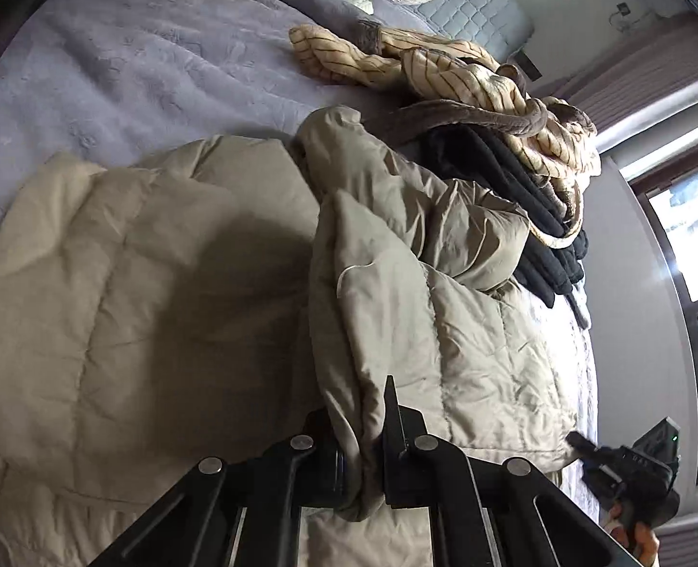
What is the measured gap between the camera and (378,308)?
0.365 feet

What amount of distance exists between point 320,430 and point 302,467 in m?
0.015

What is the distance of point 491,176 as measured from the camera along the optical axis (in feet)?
1.080

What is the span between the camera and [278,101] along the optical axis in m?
0.278

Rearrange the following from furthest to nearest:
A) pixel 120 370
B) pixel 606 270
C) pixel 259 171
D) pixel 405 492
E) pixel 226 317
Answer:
pixel 606 270
pixel 259 171
pixel 226 317
pixel 120 370
pixel 405 492

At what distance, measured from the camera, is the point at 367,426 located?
0.267ft

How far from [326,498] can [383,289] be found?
8.0 cm

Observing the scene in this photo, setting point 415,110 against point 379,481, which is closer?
point 379,481

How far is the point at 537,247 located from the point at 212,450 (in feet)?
1.452

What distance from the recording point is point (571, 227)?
15.28 inches

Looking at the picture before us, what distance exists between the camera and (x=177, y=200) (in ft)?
0.400

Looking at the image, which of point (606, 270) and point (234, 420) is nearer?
point (234, 420)

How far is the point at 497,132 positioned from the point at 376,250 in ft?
1.065

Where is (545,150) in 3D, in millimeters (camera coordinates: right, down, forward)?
(290, -210, 344)

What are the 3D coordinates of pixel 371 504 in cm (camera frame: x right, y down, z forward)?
(0.6, 6.6, 7.1)

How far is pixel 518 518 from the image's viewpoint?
0.042 meters

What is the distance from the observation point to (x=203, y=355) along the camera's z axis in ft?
0.358
